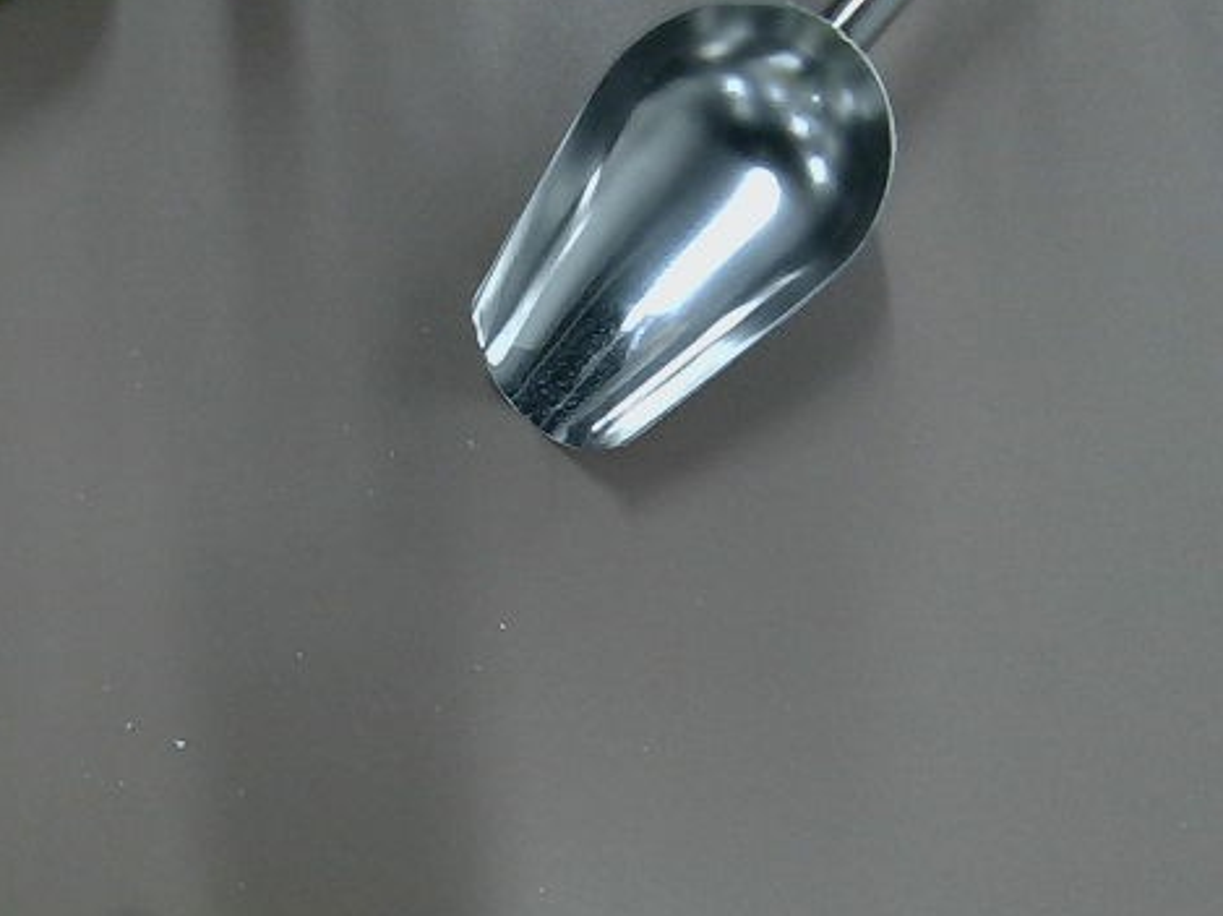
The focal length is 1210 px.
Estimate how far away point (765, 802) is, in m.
0.393
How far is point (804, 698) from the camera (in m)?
0.394
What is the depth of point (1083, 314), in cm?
39.5
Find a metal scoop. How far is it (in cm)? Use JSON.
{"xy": [713, 189], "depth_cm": 38.9}
